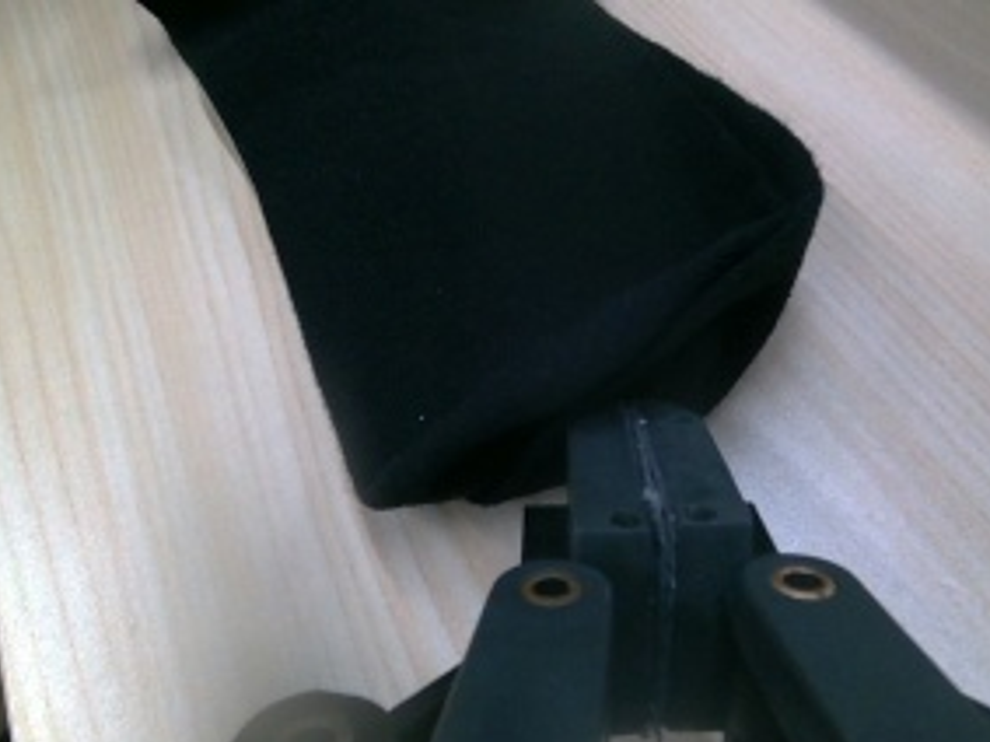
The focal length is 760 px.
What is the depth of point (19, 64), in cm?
19.3
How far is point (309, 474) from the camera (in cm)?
12.4
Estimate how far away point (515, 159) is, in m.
0.138
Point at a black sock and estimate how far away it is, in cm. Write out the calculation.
Pixel: (505, 225)
Endpoints: (286, 271), (718, 81)
Size in the image = sqrt((718 - 286)^2 + (271 - 81)^2) = 472 px
Real size ≈ 8.4 cm
Depth = focal length * real size / size in the image = 760 * 8.4 / 472 = 13.5 cm
